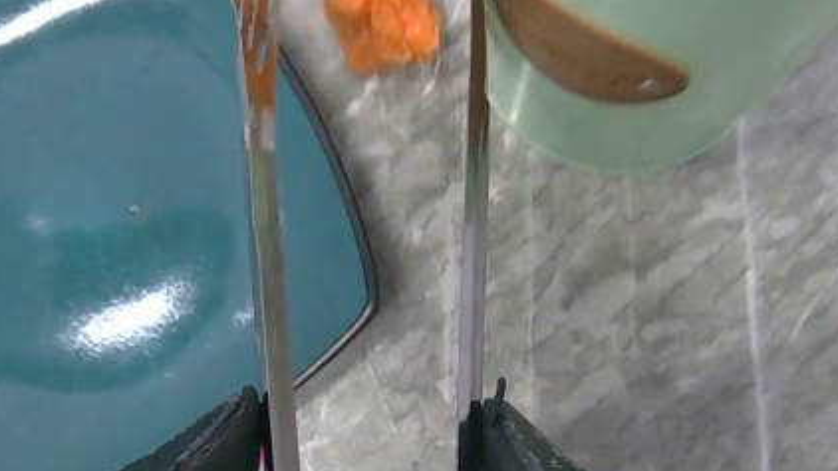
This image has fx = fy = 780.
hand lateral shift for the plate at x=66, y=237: Left: 11.4 cm
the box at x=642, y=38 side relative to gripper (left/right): Right
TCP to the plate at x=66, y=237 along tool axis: 11.4 cm
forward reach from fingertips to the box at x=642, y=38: 7.4 cm
